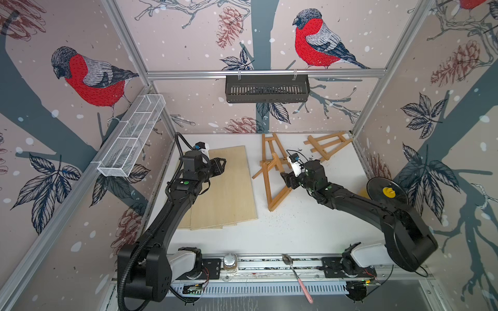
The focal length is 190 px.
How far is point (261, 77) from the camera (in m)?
0.932
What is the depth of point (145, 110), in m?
0.907
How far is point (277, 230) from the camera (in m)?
0.848
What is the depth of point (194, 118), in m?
1.188
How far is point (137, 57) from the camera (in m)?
0.860
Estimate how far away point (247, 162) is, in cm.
107.2
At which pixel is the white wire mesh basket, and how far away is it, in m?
(120, 158), 0.720 m
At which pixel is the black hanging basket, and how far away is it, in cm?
(249, 89), 107.7 cm
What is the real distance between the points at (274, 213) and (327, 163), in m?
0.432
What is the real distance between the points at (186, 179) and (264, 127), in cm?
72.0
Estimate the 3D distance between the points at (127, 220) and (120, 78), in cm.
61.6
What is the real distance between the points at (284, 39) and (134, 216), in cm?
106.9
